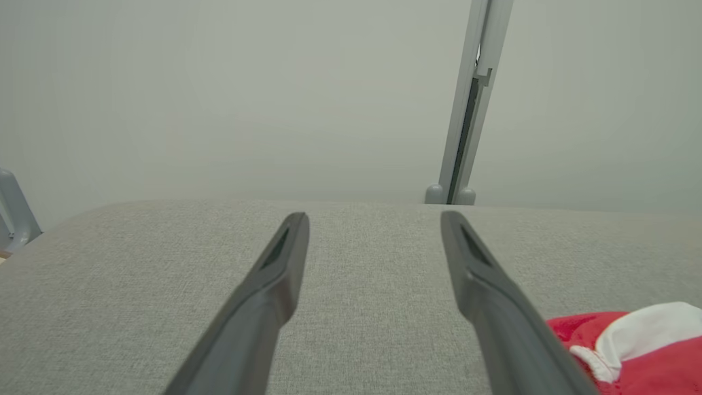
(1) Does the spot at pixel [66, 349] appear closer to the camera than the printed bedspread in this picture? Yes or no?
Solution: not in frame
(2) Which lies at the greater depth: the spot at pixel [620, 154] or the grey tabletop seen at [119, 291]?
Solution: the spot at pixel [620, 154]
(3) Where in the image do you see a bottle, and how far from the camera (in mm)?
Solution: no bottle in this image
(4) Find out if the folded red garment is farther than 370mm from the camera
Yes or no?
Solution: no
